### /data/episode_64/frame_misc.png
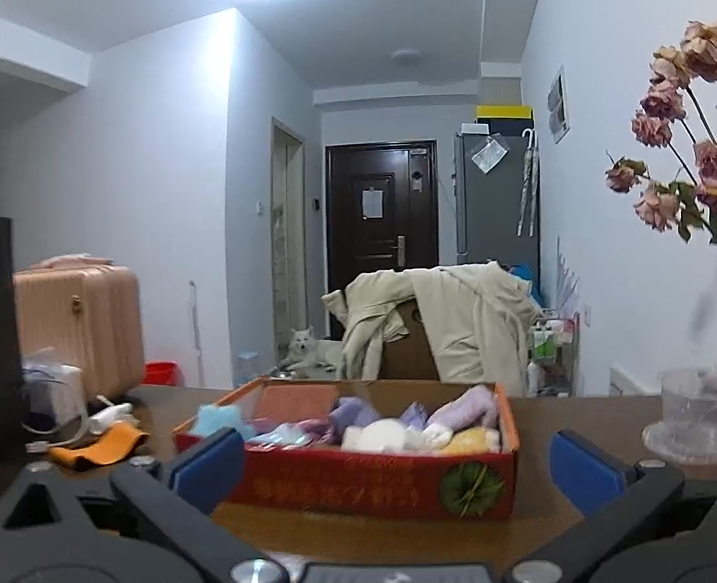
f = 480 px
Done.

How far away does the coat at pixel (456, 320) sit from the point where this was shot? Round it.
125 cm

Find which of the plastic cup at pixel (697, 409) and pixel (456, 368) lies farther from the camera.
pixel (456, 368)

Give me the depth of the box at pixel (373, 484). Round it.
39 cm

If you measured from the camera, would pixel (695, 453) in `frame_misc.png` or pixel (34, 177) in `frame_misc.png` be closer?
pixel (695, 453) in `frame_misc.png`

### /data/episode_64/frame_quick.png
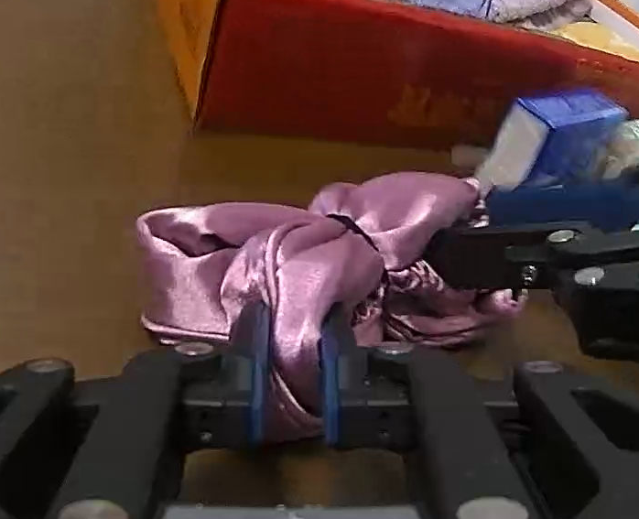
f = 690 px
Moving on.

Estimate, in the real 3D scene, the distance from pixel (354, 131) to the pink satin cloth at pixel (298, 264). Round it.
15 cm

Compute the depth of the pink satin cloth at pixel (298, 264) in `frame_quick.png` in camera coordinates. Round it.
17 cm

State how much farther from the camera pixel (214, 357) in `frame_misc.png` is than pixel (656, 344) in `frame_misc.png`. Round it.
194 cm

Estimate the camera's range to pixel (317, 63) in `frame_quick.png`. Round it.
27 cm

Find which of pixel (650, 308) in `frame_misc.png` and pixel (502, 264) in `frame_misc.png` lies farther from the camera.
pixel (502, 264) in `frame_misc.png`

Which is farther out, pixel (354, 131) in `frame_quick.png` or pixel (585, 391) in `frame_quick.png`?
pixel (354, 131) in `frame_quick.png`

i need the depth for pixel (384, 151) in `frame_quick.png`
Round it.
31 cm

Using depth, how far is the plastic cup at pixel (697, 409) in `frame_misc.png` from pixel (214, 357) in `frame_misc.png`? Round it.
295 cm

